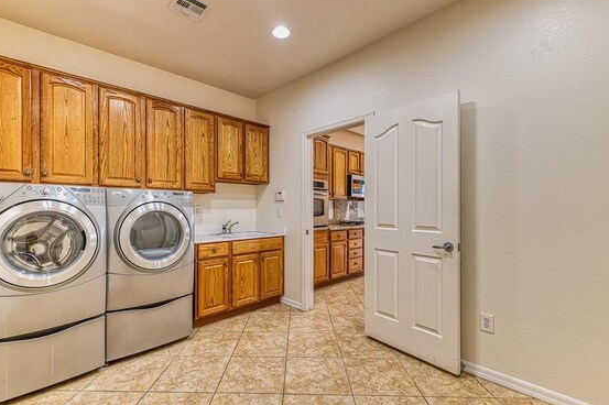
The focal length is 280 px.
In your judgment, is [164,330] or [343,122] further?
[343,122]

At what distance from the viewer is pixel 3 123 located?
1801 millimetres

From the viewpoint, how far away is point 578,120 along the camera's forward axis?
65.6 inches

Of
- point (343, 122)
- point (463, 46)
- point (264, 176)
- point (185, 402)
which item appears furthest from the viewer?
point (264, 176)

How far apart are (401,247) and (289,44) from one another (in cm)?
202

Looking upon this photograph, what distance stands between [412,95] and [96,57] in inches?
113

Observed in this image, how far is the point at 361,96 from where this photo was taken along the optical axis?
2694 millimetres

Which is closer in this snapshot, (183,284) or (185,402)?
(185,402)

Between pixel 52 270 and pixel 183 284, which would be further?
pixel 183 284

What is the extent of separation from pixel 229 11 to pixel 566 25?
7.03 feet

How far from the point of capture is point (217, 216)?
3462 mm

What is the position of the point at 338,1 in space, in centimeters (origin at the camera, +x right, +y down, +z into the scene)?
(24, -143, 206)

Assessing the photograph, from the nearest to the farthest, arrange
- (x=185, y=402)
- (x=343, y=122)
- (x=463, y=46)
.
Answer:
(x=185, y=402) → (x=463, y=46) → (x=343, y=122)

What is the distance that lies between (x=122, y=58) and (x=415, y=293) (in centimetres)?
344

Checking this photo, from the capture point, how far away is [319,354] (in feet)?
7.35

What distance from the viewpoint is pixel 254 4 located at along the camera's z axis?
81.2 inches

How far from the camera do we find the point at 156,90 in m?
2.97

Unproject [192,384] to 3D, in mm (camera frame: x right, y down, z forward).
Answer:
(-755, 1221, 1827)

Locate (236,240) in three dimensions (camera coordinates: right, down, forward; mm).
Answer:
(-739, 412, 2987)

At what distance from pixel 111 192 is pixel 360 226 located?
386cm

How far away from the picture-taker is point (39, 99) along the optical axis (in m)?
1.95

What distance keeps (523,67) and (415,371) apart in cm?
214

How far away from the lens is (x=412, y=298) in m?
2.21
